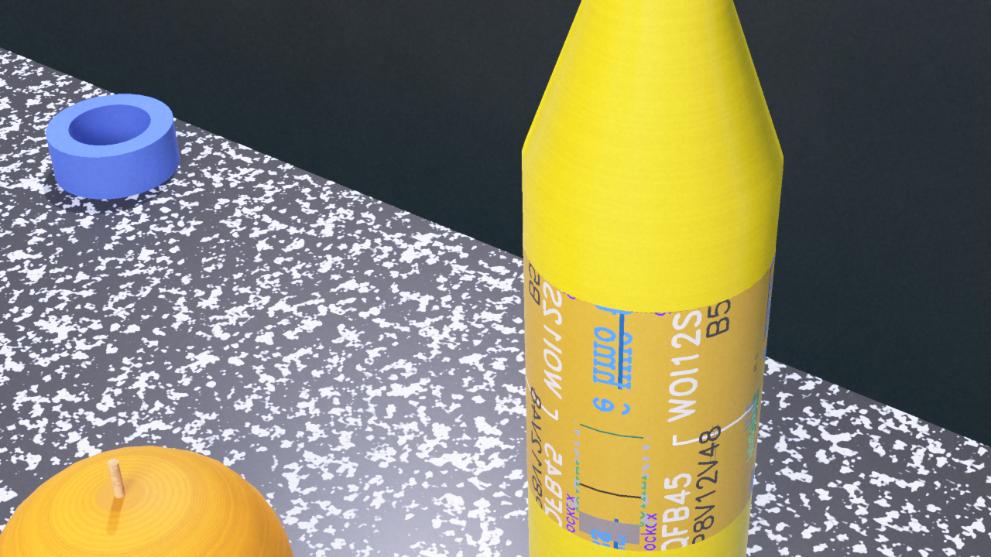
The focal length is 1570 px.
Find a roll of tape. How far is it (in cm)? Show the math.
Location: (114, 162)
Opposite edges: (51, 156), (176, 136)
Span in the image = sqrt((176 - 51)**2 + (156 - 136)**2) = 127 px
Real span ~ 4.8 cm
Distance = focal length * real span / span in the image = 1570 * 4.8 / 127 = 59.3 cm
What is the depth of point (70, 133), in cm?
61.9
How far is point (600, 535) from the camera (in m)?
0.39
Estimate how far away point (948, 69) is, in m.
0.77
